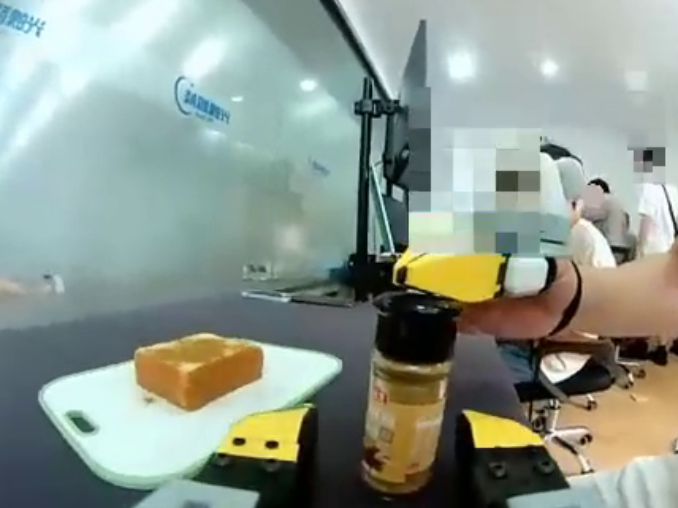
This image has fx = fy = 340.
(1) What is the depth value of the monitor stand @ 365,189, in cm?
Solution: 105 cm.
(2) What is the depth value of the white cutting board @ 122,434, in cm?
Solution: 17 cm.
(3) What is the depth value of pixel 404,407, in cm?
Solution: 13 cm.
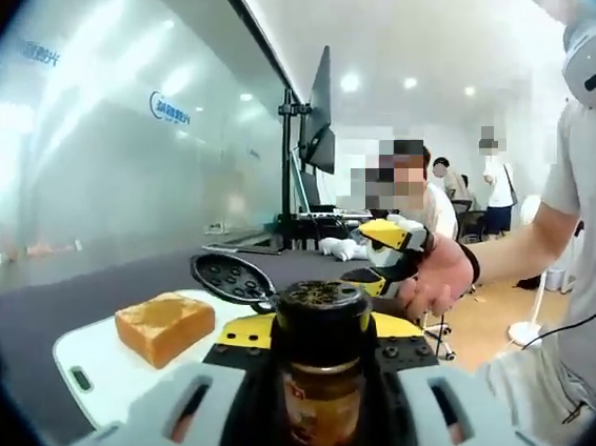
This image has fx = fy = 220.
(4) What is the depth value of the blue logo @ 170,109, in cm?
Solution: 68 cm.
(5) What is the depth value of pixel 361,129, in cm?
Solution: 284 cm.
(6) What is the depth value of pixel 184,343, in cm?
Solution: 18 cm.
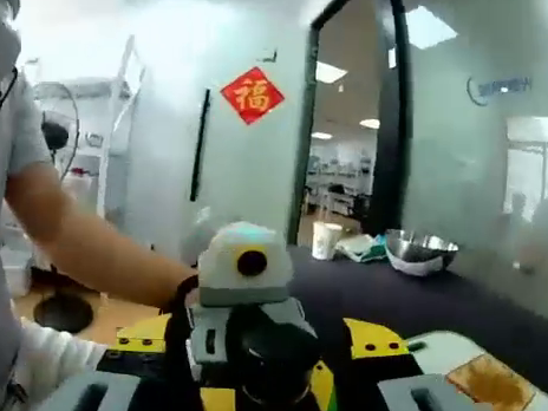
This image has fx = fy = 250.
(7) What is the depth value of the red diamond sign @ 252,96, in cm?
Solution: 162 cm.
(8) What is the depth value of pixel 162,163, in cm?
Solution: 155 cm.
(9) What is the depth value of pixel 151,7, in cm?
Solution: 134 cm.
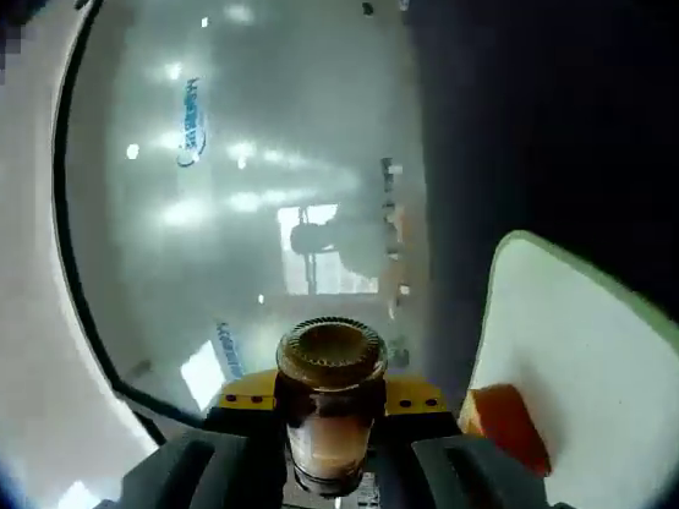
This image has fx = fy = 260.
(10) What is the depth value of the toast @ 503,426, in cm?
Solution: 10 cm.
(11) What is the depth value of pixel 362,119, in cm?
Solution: 49 cm.
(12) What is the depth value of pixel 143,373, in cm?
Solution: 82 cm.
